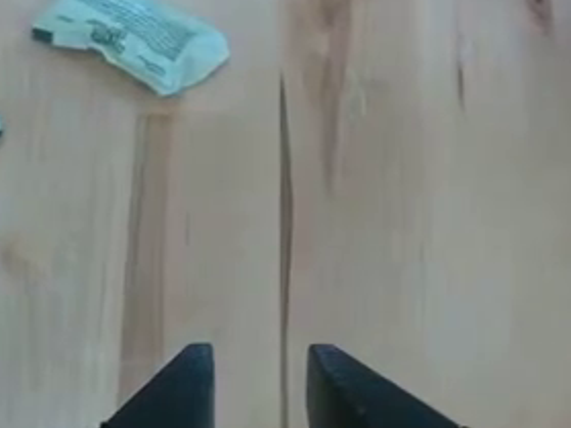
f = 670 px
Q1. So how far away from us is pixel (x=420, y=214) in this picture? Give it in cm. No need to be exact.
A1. Estimated at 20 cm.

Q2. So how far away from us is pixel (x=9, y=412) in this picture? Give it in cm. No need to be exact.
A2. Estimated at 17 cm.

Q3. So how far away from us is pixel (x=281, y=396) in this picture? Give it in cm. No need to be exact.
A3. Estimated at 17 cm.

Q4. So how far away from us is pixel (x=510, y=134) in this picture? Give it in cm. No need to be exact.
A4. Estimated at 21 cm.

